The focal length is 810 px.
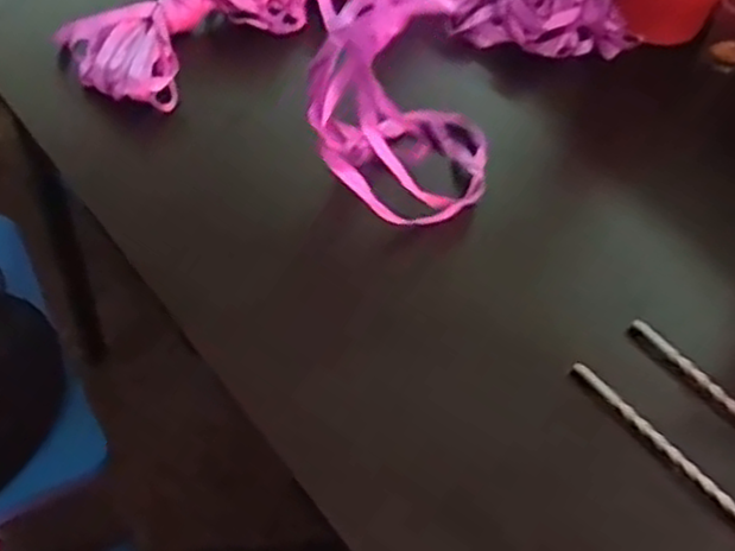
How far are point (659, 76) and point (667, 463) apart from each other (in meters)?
0.45

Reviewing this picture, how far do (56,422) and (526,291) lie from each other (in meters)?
0.49

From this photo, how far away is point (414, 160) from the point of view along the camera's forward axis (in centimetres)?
56.2

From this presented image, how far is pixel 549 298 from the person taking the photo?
2.772 feet

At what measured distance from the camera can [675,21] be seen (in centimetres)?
66.1

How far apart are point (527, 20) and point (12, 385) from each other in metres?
0.57

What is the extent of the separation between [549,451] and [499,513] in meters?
0.05

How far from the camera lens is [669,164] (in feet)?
2.61

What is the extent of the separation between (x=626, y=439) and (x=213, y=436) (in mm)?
739

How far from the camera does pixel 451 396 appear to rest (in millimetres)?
533

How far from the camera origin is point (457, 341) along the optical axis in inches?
21.58

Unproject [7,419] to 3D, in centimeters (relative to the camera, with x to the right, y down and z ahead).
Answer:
(-35.6, 14.3, 75.3)

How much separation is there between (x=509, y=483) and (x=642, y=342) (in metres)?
0.11

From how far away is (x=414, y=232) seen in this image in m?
0.56

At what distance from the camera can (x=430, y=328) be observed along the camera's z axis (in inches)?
21.64

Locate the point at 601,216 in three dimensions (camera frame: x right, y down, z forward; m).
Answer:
(0.212, -0.054, 0.828)

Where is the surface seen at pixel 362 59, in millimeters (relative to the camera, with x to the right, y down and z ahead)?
(-5, -109, 422)

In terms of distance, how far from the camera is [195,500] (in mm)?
1096
